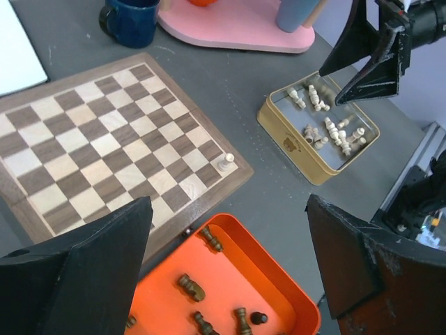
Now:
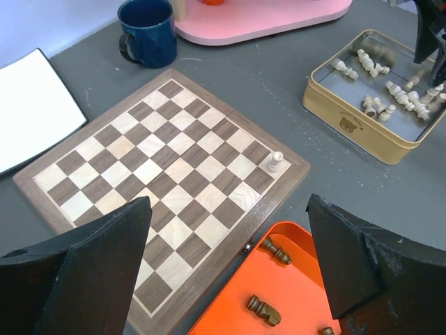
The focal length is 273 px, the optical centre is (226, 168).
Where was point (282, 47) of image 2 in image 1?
[249, 63]
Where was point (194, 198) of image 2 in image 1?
[146, 179]
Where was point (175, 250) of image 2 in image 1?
hidden
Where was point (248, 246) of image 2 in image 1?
[188, 231]
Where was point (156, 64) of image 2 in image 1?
[130, 43]
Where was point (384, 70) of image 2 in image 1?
[325, 107]
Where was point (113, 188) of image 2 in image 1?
[67, 153]
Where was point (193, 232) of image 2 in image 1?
hidden
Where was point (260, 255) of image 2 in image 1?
[197, 241]
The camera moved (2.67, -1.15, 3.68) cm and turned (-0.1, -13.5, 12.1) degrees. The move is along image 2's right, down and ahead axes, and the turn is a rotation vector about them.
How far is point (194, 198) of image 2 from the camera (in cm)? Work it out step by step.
Same point in image 1: (146, 179)
Lens distortion: small
Without the rotation = (146, 179) rotated by (0.1, 13.5, -12.1) degrees = (216, 187)
Parallax in x = 216 − 194 = 22 px
Pixels from centre = 216 − 226 = -10 px
Depth = (focal length × move right − pixels from centre × move ahead) ÷ parallax = (273 × 2.67 − (-10) × 3.68) ÷ 22 = (728.91 − (-36.8)) ÷ 22 = 765.71 ÷ 22 = 34.8 cm
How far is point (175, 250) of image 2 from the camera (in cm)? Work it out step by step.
Same point in image 1: hidden, so can't triangulate
Depth by eye ≈ 31.5 cm
